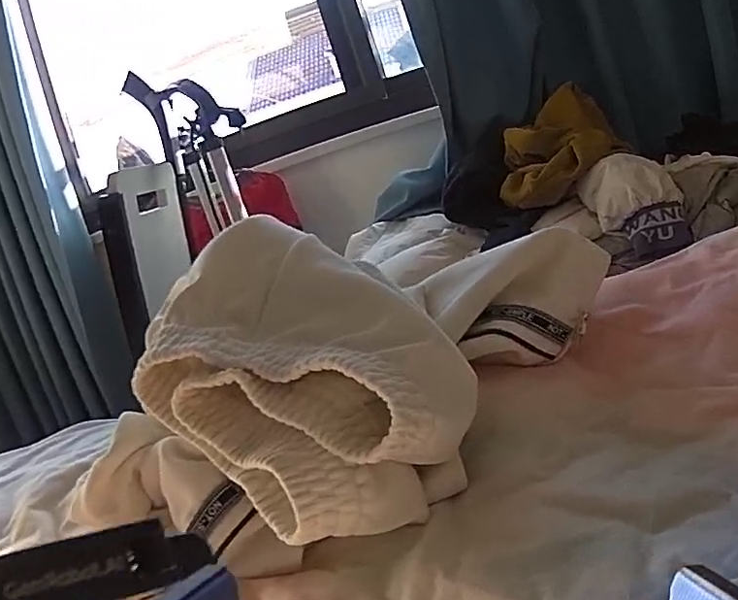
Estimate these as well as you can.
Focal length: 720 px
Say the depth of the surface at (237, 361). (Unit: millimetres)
428 mm
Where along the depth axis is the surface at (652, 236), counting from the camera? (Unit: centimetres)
107.5 cm
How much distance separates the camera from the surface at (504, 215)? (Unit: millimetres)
1286 mm
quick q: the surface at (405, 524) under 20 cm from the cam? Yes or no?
no
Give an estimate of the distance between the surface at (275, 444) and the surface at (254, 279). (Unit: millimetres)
149 mm
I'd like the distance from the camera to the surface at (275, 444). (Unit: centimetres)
40.9 cm
